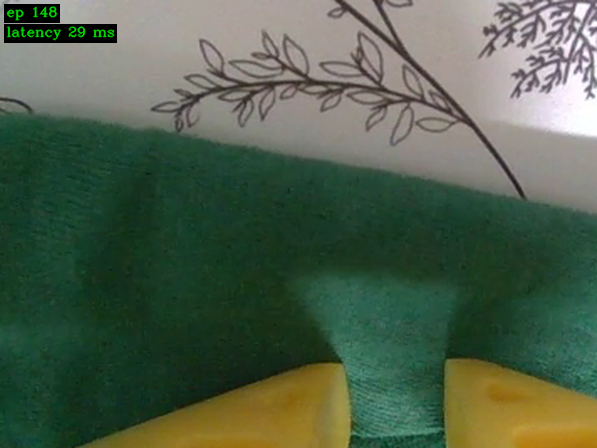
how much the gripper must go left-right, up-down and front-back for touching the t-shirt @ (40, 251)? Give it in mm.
left 40, up 30 and back 9
